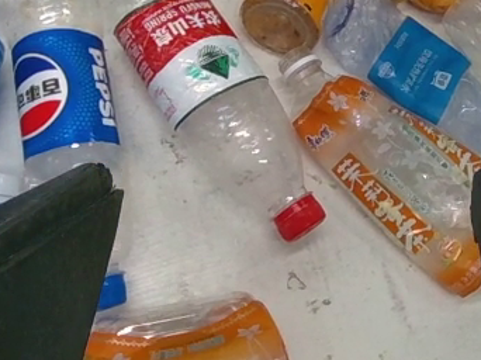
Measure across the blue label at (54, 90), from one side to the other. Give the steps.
True span ≈ 5.3 cm
Edges: (17, 97), (109, 82)
Span in the image = √((109 - 17)² + (97 - 82)²) = 93 px
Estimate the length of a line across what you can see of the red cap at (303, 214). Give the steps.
True span ≈ 3.0 cm
Edges: (280, 232), (318, 204)
Span in the image = √((318 - 280)² + (232 - 204)²) = 47 px
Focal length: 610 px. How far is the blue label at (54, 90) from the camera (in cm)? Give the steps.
Distance from the camera = focal length × true span / span in the image = 610 × 5.3 / 93 = 34.8 cm
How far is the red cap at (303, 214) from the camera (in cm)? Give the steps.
Distance from the camera = focal length × true span / span in the image = 610 × 3.0 / 47 = 38.9 cm
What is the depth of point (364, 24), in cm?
47.1
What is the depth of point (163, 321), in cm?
31.3
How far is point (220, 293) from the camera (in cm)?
39.0
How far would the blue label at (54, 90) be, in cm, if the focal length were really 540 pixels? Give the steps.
Distance from the camera = focal length × true span / span in the image = 540 × 5.3 / 93 = 30.8 cm
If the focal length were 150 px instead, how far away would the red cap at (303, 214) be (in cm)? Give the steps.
Distance from the camera = focal length × true span / span in the image = 150 × 3.0 / 47 = 9.6 cm
